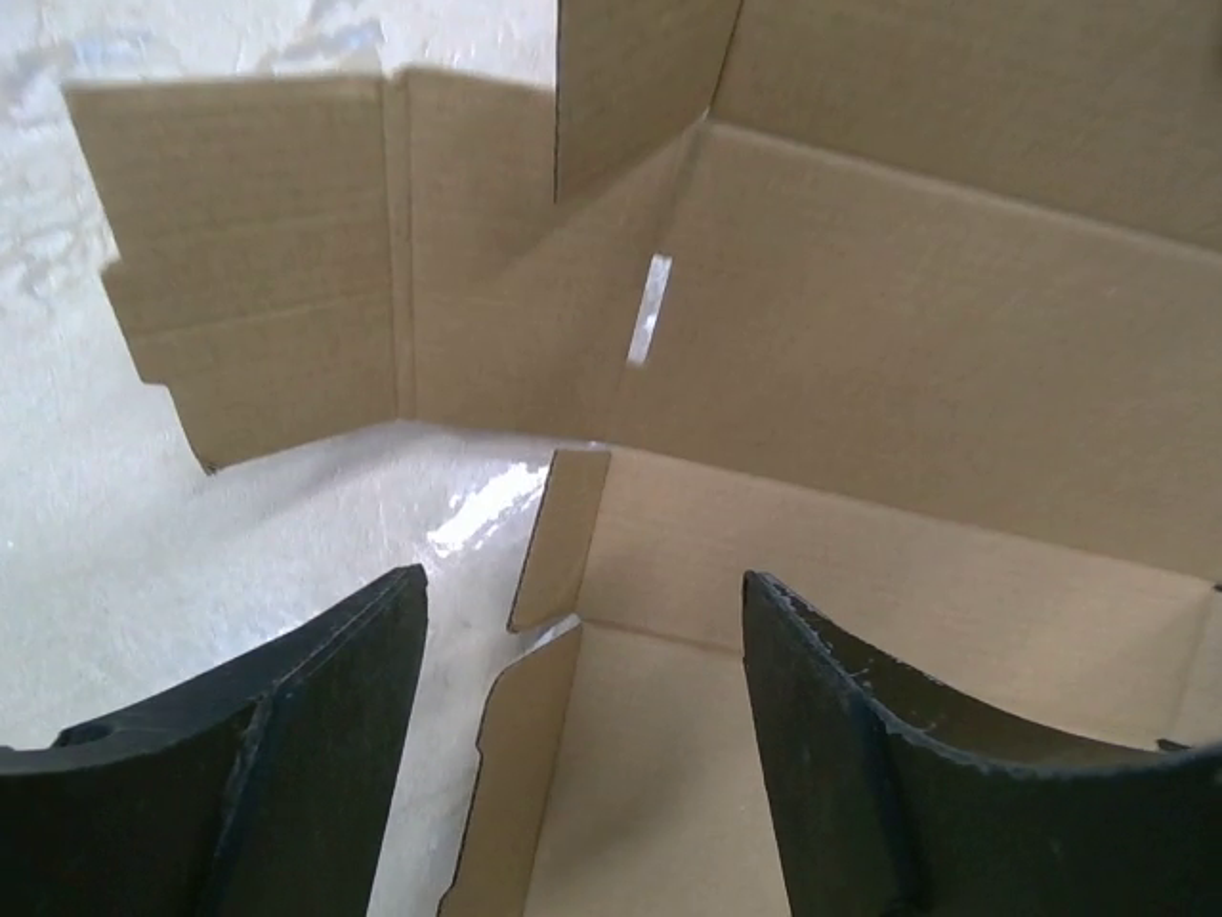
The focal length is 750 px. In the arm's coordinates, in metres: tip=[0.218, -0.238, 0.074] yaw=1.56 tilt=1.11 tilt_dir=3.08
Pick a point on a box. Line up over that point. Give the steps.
Box: pixel (923, 390)
Going straight down, the gripper lands at: (570, 607)
Error right in the picture ~ 0.084 m
Error up in the picture ~ 0.051 m
Picture right, in the arm's axes = (cos(yaw), sin(yaw)) = (cos(1.56), sin(1.56)) = (0.011, 1.000)
Picture up, in the arm's axes = (-sin(yaw), cos(yaw)) = (-1.000, 0.011)
Move = error right * picture right + error up * picture up = 0.084 * (0.011, 1.000) + 0.051 * (-1.000, 0.011) = (-0.050, 0.085) m
Target = tip + move = (0.218, -0.238) + (-0.050, 0.085) = (0.168, -0.153) m
Length of the move = sqrt((-0.050)**2 + 0.085**2) = 0.099 m
Lined up before the move (within 0.02 m)? 0.099 >= 0.02, so no
